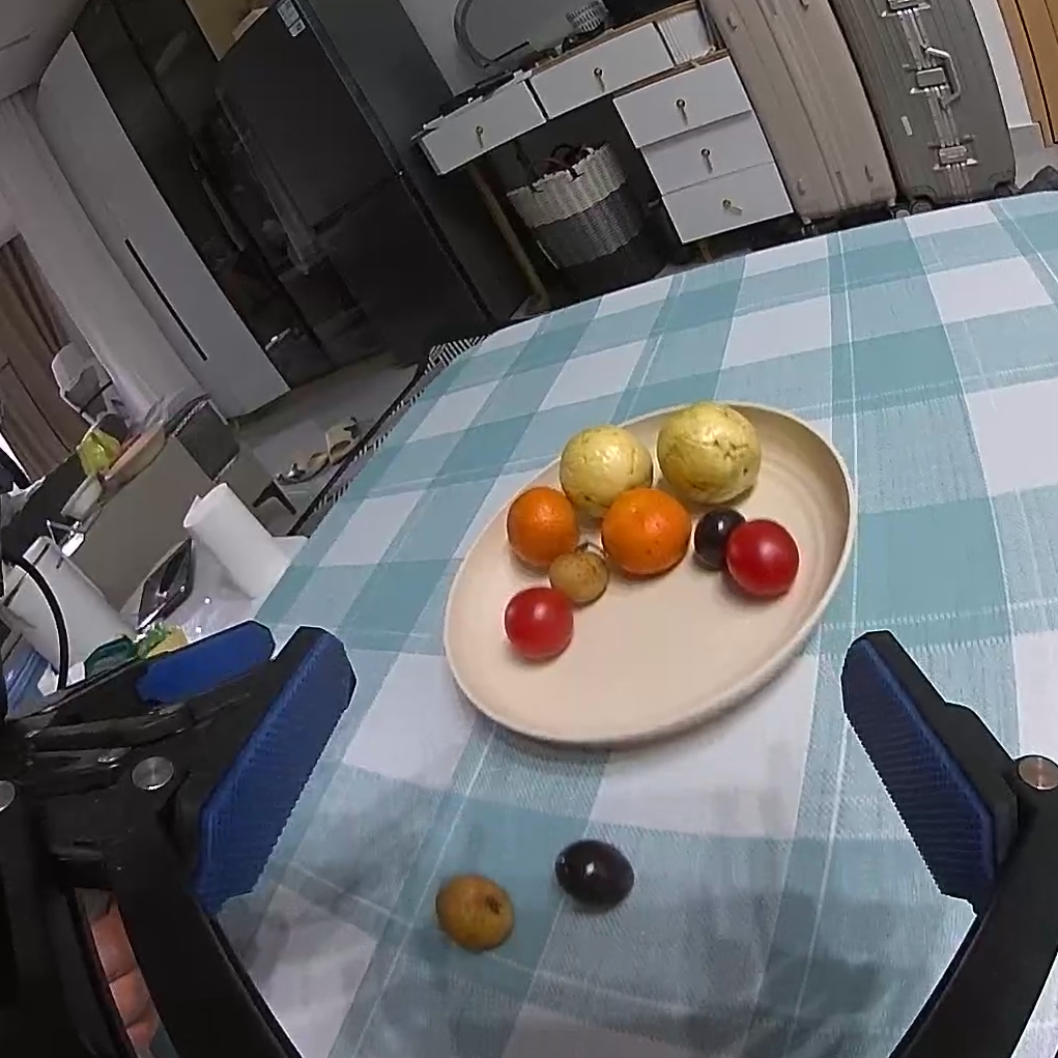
**Question:** Tell me if the red tomato at (764, 556) is wider than 0.55 inches. True or false?
**Answer:** True

**Question:** Report the point-to-point distance between the brown round fruit at (470, 908) and the red tomato at (764, 556). Measure in inches. No need to be exact. Reply in plain English.
**Answer:** Going straight from the brown round fruit at (470, 908) to the red tomato at (764, 556) covers 7 inches.

**Question:** From the camera's point of view, is the brown round fruit at (470, 908) or the red tomato at (764, 556) farther away? Reply in plain English.
**Answer:** Checking the red tomato at (764, 556) against the brown round fruit at (470, 908), the farther from the camera turns out to be the red tomato.

